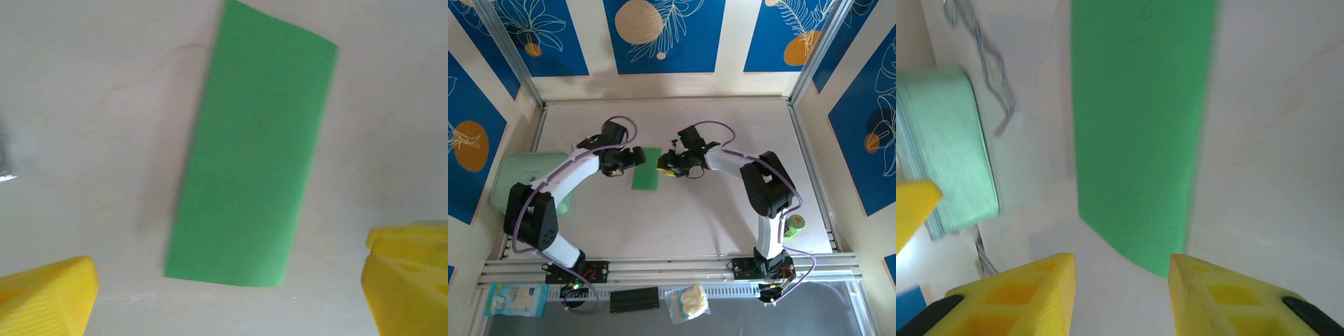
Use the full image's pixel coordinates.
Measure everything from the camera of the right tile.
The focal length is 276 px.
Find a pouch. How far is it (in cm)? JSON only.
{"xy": [959, 154], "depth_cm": 35.6}
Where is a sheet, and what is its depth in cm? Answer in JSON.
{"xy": [1141, 126], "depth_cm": 15.5}
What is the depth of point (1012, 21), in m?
0.233
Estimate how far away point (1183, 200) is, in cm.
14.7
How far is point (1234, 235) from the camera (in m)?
0.130
